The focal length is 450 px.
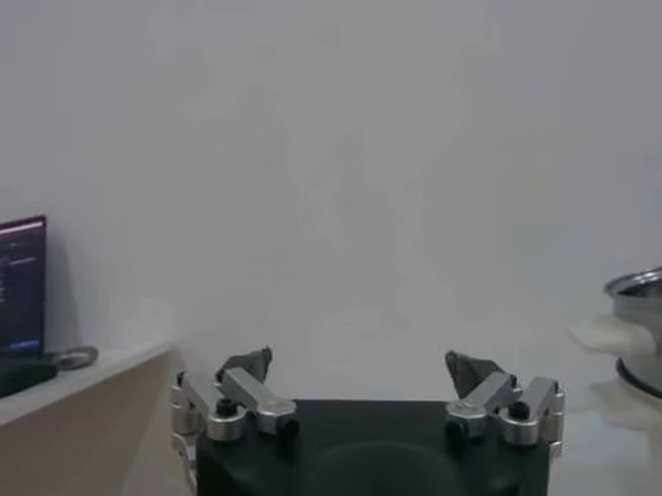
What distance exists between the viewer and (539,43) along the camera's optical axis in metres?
0.67

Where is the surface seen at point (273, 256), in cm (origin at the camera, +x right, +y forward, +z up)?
(-9.6, 74.3, -1.5)

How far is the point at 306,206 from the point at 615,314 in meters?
0.48

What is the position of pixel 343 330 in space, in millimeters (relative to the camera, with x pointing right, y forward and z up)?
(20, 717, -134)

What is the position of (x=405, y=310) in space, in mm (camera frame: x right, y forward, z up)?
(117, 698, -99)

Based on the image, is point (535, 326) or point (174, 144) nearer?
point (535, 326)

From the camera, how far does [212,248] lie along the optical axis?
76.5 cm

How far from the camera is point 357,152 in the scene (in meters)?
0.72

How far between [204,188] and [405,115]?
35.7 centimetres

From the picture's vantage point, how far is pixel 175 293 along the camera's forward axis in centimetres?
77.8

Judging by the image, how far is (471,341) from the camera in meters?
0.68

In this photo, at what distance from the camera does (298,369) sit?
731 millimetres

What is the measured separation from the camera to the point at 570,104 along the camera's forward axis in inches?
25.83

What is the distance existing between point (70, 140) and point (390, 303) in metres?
0.65

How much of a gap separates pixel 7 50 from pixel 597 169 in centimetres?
106.2

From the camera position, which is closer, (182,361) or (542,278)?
(542,278)

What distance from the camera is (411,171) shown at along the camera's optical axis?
0.70 m

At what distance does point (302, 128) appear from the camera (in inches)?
29.02

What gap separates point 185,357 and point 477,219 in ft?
1.77

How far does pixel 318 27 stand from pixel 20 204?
0.64 m

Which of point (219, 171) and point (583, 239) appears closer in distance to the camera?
point (583, 239)
